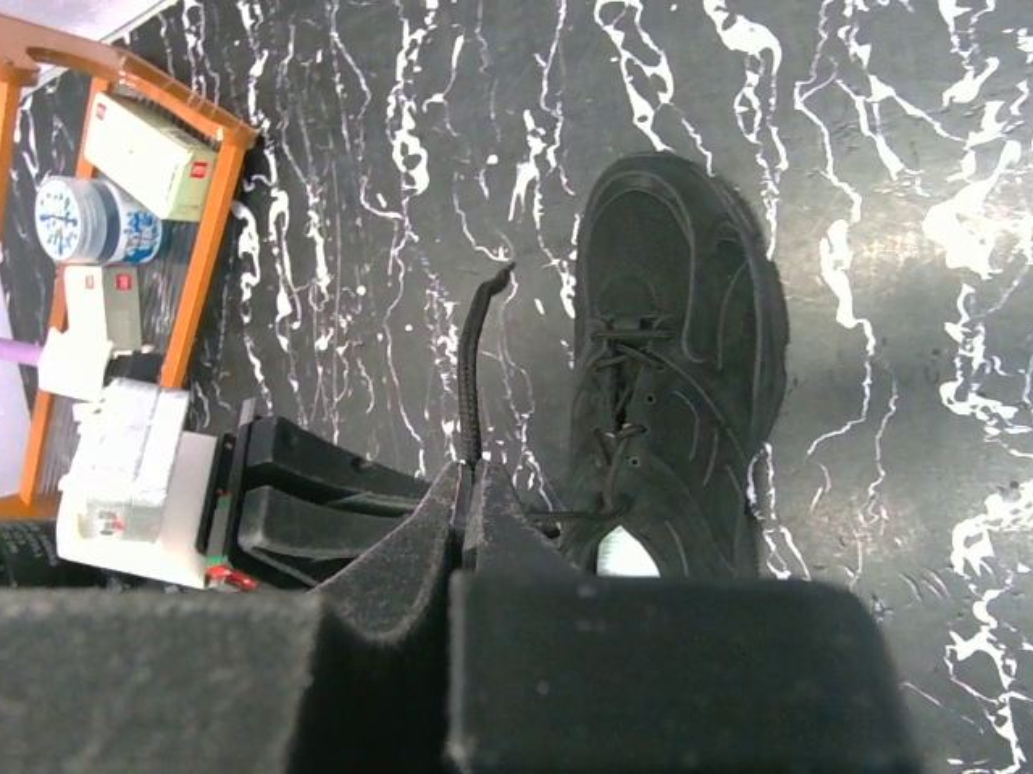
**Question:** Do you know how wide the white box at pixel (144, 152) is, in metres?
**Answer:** 0.064 metres

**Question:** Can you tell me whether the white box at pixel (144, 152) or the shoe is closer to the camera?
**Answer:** the shoe

